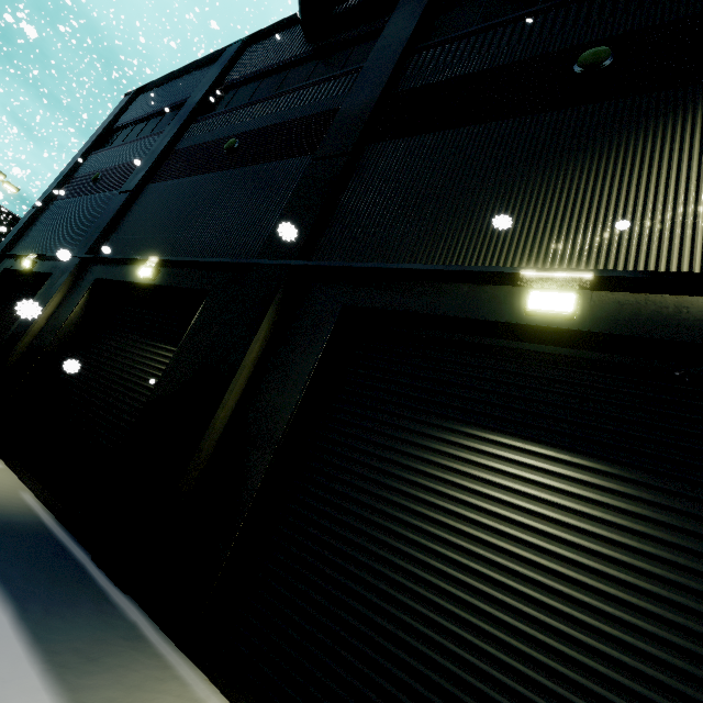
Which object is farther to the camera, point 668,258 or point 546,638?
point 668,258

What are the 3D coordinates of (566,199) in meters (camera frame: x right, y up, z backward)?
(2.62, 1.85, -4.29)

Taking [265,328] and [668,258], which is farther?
[265,328]

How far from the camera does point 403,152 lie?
6.10m

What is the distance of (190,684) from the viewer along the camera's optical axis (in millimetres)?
3240

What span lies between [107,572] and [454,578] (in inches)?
168

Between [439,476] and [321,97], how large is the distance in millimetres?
8982

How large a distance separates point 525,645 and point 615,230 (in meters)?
4.14

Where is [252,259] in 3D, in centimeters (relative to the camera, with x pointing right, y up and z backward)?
(-173, 160, -613)

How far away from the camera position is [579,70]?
5.05m

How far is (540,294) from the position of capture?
3693 millimetres

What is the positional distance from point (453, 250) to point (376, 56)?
19.8 feet

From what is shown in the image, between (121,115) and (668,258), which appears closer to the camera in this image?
(668,258)

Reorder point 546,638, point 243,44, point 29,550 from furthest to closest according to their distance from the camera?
point 243,44 → point 29,550 → point 546,638

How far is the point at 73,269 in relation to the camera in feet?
32.1

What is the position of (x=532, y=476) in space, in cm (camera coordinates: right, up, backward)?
(177, -122, -344)

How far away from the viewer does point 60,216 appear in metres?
13.5

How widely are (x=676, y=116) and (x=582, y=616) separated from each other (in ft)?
17.9

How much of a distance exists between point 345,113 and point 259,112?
3.90 meters

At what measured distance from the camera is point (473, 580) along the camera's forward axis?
3.26 meters

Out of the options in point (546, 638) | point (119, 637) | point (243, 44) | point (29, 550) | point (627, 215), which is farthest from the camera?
point (243, 44)

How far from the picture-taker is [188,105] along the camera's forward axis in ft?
39.9

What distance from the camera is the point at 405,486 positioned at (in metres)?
3.90
